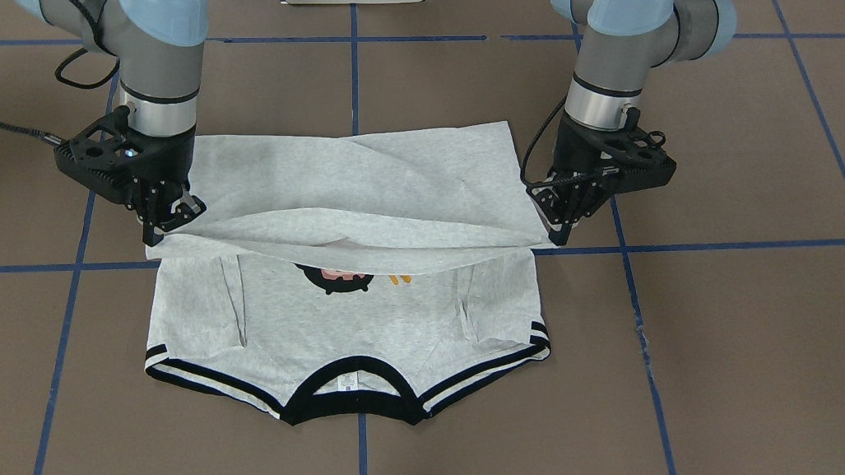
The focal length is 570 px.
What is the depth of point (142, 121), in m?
0.561
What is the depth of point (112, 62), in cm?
96.1
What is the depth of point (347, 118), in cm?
93.0
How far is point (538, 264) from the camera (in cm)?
83.4
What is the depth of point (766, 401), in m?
0.776
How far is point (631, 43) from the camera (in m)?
0.566
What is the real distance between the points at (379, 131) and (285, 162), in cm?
15.7
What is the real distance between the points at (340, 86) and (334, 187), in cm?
19.8
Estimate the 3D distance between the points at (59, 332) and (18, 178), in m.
0.252
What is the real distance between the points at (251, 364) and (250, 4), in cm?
62.3
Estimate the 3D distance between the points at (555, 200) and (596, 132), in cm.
12.3
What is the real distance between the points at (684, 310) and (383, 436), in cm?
46.4
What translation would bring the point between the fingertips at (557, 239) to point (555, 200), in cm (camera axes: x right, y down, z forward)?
-1.3, -5.3, -3.7
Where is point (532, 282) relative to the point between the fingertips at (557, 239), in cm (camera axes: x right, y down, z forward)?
-1.9, 6.7, 5.9
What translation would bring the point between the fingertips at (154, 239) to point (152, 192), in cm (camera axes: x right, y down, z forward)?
3.0, -6.1, -7.6
